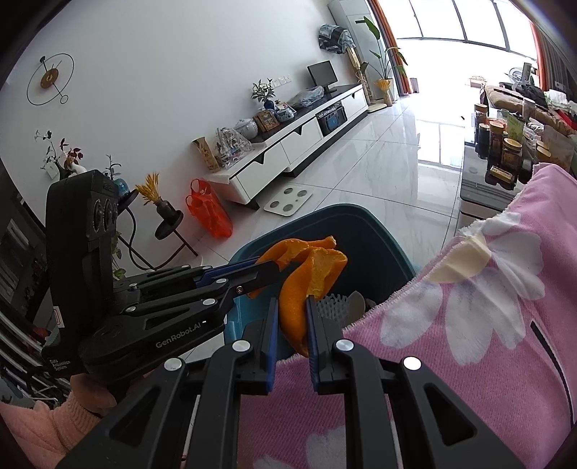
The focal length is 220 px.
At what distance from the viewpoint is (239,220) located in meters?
1.57

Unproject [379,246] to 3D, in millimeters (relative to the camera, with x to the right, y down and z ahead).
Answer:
(100, -3, 235)

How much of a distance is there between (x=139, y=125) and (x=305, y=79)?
1.70 m

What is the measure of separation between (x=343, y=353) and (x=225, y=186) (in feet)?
4.92

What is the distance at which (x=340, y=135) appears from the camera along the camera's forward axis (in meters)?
1.94

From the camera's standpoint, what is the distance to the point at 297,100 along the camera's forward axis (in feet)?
5.74

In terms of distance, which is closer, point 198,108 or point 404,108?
point 198,108

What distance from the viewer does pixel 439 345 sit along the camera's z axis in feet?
0.32

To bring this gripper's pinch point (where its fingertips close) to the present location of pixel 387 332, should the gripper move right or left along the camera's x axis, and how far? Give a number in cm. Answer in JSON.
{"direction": "right", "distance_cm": 5.5}

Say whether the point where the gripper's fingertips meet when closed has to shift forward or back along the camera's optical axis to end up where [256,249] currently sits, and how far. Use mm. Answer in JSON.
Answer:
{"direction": "forward", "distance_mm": 155}

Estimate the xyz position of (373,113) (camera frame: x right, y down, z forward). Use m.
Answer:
(0.992, -1.634, 2.169)

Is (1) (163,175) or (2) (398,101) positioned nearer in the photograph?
(1) (163,175)

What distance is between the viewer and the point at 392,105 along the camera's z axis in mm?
2228

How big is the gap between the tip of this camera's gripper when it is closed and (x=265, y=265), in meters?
0.05

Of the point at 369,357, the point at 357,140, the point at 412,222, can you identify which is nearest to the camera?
the point at 369,357

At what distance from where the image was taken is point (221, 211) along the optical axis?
1.46 meters

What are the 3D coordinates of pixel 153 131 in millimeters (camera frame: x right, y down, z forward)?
(-933, -801, 1129)

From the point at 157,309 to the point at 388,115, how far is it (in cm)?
275.2

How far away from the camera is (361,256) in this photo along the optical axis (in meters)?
0.28

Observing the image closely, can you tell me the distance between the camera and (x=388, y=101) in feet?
7.26

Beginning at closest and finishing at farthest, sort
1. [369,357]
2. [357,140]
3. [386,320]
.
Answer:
[369,357] < [386,320] < [357,140]

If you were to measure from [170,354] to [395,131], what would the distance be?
2.29m

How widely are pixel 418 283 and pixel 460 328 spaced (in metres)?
0.04

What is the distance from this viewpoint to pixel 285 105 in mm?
1645

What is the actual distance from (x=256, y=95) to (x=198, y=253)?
53.57 inches

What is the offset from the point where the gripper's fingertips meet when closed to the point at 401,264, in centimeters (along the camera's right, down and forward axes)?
(10.7, -2.2, 6.9)
